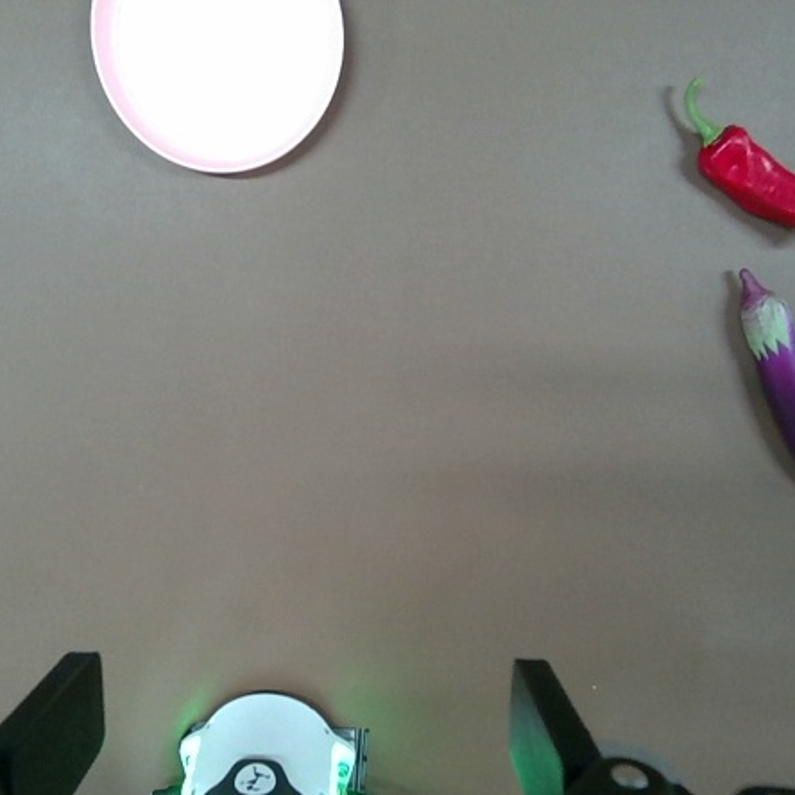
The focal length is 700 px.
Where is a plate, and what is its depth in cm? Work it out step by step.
Pixel: (221, 85)
Edges: (102, 86), (335, 86)
Span in pixels = 335 - 102 = 233 px
Real span ≈ 18.6 cm
Depth = focal length · real span / span in pixels = 700 · 18.6 / 233 = 55.9 cm
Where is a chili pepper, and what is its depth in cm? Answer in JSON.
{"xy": [742, 169], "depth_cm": 56.2}
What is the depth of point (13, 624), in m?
0.714
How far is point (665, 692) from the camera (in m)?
0.734
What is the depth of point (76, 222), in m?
0.603
